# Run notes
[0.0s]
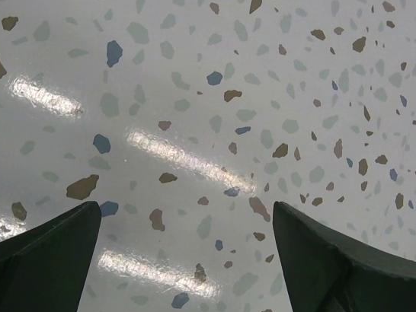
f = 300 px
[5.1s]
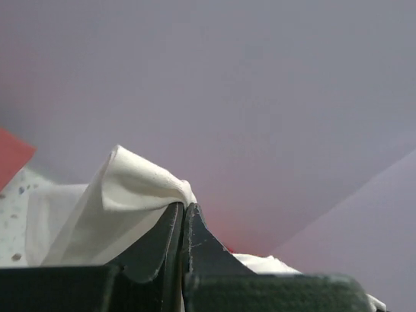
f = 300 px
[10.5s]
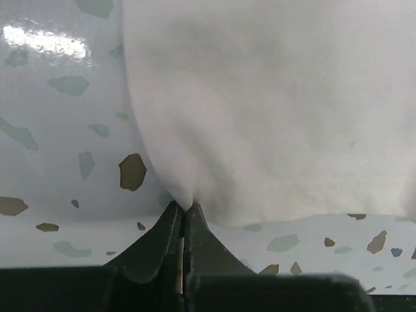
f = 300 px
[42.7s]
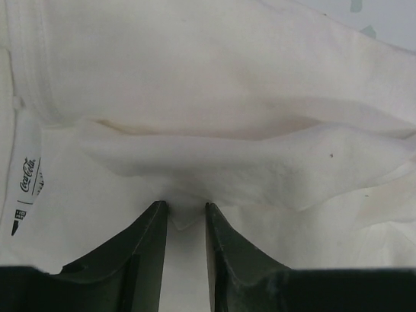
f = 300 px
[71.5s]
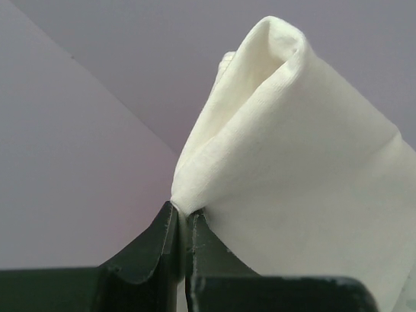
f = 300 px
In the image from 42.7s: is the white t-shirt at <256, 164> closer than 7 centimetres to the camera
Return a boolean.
False
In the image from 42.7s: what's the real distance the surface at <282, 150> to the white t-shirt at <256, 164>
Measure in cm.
1.1 centimetres.
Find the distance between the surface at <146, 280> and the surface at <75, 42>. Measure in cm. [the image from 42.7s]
9.2 centimetres.
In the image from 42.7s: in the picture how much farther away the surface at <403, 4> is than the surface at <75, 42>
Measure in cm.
3.3 centimetres.
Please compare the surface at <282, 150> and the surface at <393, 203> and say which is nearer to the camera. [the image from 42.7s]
The surface at <282, 150>.
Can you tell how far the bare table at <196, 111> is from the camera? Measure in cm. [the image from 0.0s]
26.0 centimetres.
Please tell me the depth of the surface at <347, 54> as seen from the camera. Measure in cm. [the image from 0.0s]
32.9 centimetres.
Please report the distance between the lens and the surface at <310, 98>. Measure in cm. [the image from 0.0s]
30.8 centimetres.
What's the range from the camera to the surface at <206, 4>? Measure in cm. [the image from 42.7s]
12.5 centimetres.
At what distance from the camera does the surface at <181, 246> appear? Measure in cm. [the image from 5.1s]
9.1 centimetres.
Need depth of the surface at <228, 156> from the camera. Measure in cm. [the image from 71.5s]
11.6 centimetres.
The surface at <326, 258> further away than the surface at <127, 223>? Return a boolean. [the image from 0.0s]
False
